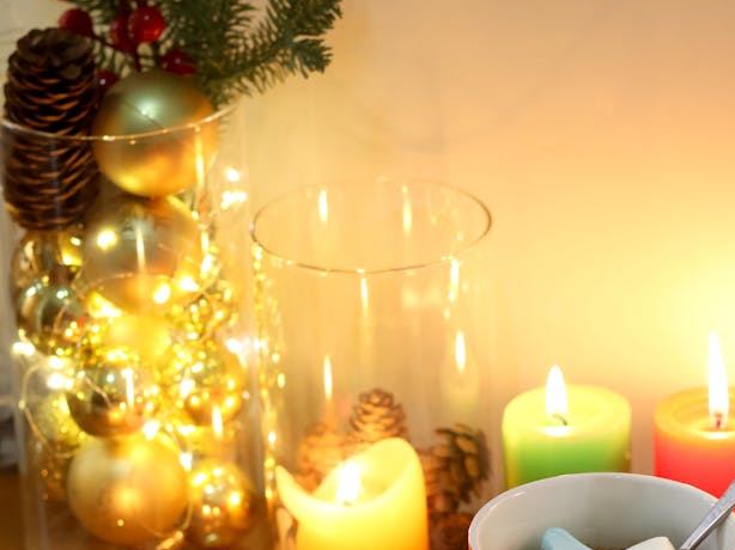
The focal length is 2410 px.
Q: In this image, is the green pillar candle at x=564, y=432 narrower than 4 cm?
A) Yes
B) No
A: B) No
Q: How far is the glass cylinder vase at x=375, y=391 located from the green pillar candle at x=564, y=432?
A) 8.9 cm
B) 4.7 cm
A: A) 8.9 cm
